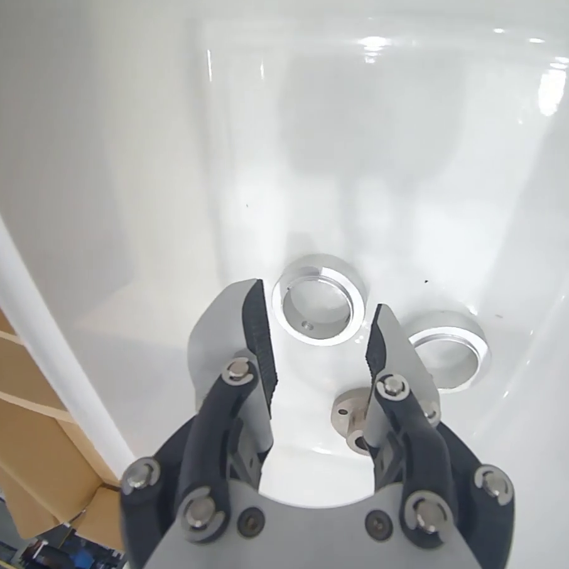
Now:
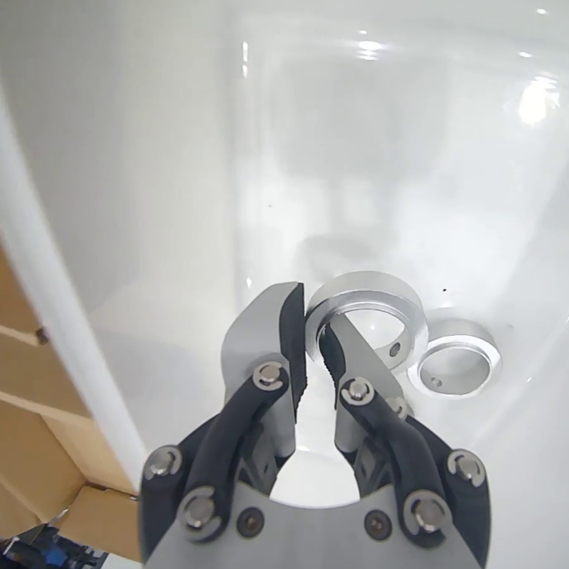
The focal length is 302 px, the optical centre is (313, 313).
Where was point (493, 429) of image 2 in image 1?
[491, 424]
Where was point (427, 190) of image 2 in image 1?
[397, 182]
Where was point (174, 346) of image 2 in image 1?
[171, 348]
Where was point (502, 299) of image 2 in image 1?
[486, 289]
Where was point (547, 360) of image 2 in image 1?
[540, 351]
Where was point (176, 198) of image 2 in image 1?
[159, 204]
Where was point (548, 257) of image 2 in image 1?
[529, 243]
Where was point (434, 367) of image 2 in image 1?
[423, 361]
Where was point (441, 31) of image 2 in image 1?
[396, 20]
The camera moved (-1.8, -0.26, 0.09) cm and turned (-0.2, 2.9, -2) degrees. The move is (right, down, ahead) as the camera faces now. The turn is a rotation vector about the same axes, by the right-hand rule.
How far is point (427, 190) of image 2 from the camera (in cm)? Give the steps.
Same point in image 1: (397, 182)
Lens distortion: small
Corrected for the turn = (397, 182) rotated by (0.2, -2.9, 2) degrees = (385, 185)
Disparity in x = 385 - 427 = -42 px
Pixels from centre = 385 - 313 = 72 px
Depth = (focal length * move right - pixels from centre * move ahead) / disparity = (302 * (-1.8) - 72 * 0.09) / (-42) = (-543.6 - 6.48) / (-42) = -550.08 / (-42) = 13.1 cm
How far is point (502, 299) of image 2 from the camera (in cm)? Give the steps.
Same point in image 1: (486, 289)
Lens distortion: small
Corrected for the turn = (486, 289) rotated by (0.2, -2.9, 2) degrees = (467, 294)
Disparity in x = 467 - 502 = -35 px
Pixels from centre = 467 - 313 = 154 px
Depth = (focal length * move right - pixels from centre * move ahead) / disparity = (302 * (-1.8) - 154 * 0.09) / (-35) = (-543.6 - 13.86) / (-35) = -557.46 / (-35) = 15.9 cm
